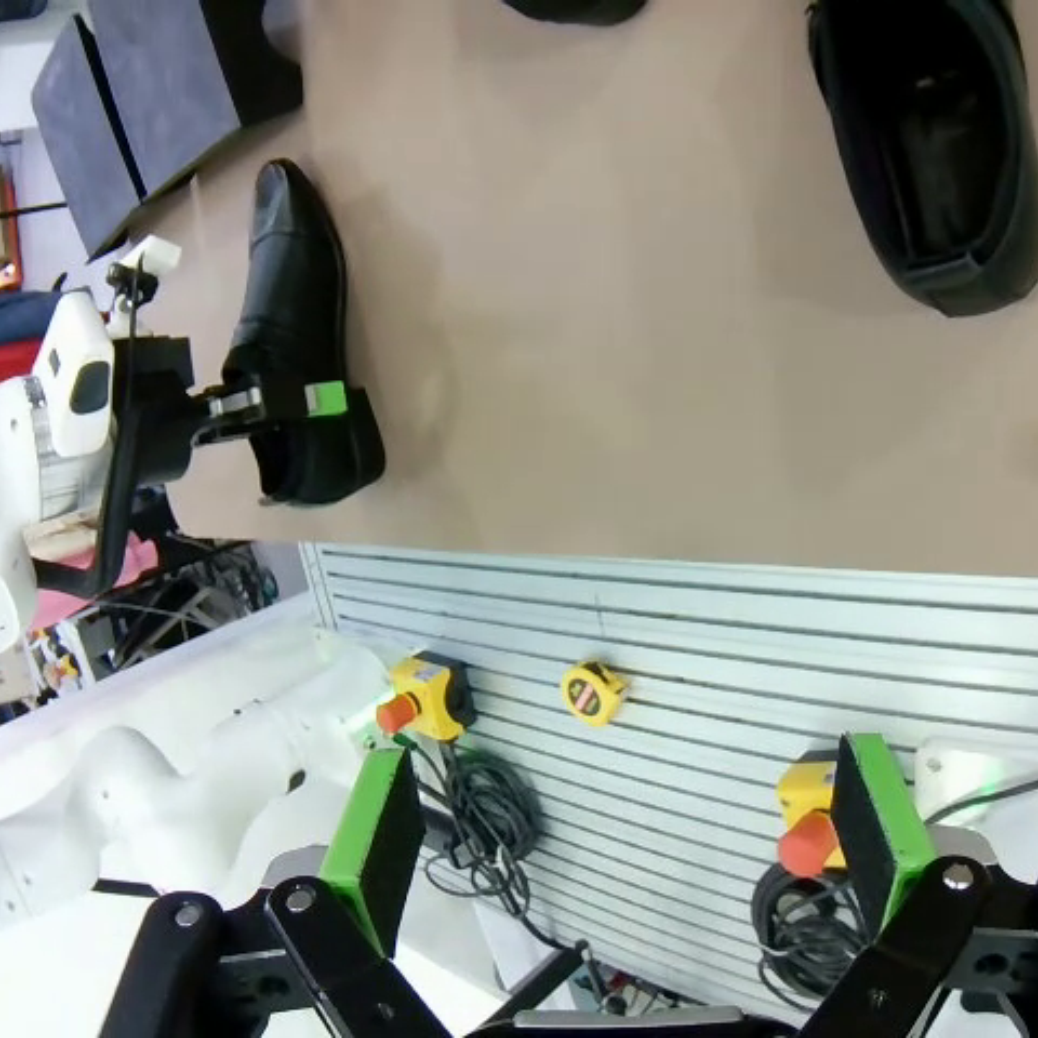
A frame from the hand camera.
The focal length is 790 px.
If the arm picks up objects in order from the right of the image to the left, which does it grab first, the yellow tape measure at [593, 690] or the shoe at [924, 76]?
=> the shoe
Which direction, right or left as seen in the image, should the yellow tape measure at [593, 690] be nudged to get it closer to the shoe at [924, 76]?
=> right
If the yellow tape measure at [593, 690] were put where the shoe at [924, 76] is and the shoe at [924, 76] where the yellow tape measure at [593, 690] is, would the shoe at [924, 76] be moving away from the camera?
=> yes
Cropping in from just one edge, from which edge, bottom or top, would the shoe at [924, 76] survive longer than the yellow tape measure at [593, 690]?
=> bottom
